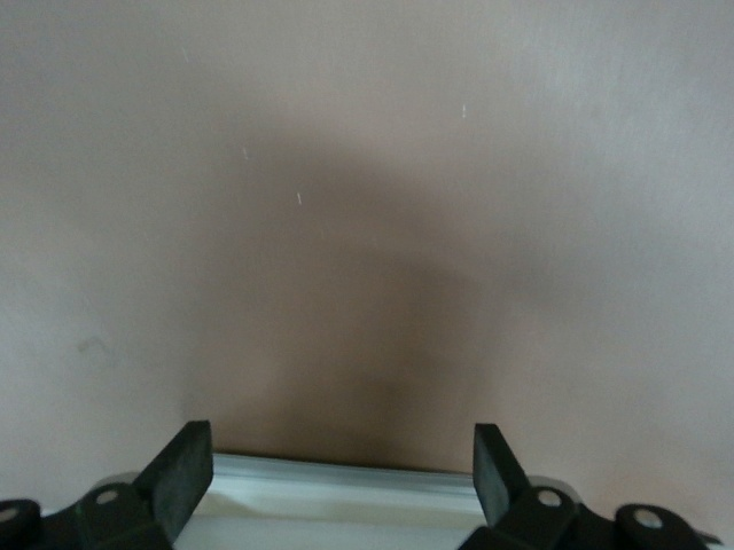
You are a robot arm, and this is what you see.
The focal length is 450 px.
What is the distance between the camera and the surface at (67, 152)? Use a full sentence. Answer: The surface at (67, 152) sits 22.8 centimeters from the camera.
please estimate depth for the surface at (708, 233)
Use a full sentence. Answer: As far as I can tell, the surface at (708, 233) is 24.7 centimeters from the camera.
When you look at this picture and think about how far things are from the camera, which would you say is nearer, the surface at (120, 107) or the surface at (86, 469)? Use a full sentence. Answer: Between the surface at (120, 107) and the surface at (86, 469), the one more in the foreground is the surface at (120, 107).
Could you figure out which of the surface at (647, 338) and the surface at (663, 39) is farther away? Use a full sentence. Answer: As for the surface at (647, 338) and the surface at (663, 39), the farther away is the surface at (647, 338).
